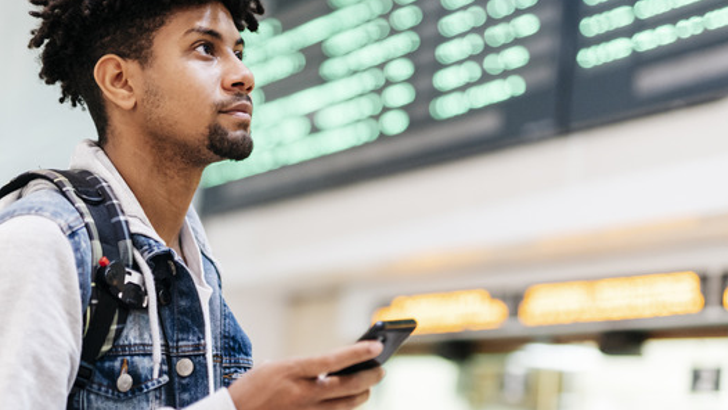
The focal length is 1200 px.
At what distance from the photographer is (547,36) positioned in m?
5.14

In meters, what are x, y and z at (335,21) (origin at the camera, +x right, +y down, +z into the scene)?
(-0.16, -1.01, 6.57)

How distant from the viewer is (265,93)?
23.2 ft

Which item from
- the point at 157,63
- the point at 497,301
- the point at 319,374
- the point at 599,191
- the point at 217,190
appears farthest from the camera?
the point at 217,190

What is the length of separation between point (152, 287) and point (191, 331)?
0.09 metres

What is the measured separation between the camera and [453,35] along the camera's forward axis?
5676mm

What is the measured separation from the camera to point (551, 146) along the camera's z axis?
200 inches

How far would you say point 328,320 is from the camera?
7508 mm

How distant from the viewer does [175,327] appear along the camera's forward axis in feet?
4.67

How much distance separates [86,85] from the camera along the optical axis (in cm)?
169

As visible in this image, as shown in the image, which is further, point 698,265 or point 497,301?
point 497,301

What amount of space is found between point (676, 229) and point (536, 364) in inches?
59.9

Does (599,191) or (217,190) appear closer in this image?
(599,191)

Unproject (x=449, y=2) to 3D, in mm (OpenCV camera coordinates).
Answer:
(409, -975, 5738)

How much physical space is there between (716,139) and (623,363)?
1.69 meters

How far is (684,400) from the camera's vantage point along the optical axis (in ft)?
17.9

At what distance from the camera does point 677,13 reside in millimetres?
4590

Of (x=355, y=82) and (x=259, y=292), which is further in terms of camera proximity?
(x=259, y=292)

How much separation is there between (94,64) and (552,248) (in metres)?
4.09

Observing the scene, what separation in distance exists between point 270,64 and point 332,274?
131cm

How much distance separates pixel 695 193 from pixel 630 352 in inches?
50.4

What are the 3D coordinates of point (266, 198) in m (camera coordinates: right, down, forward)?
(-0.56, -0.04, 6.91)

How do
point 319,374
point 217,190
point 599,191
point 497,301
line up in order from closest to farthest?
1. point 319,374
2. point 599,191
3. point 497,301
4. point 217,190
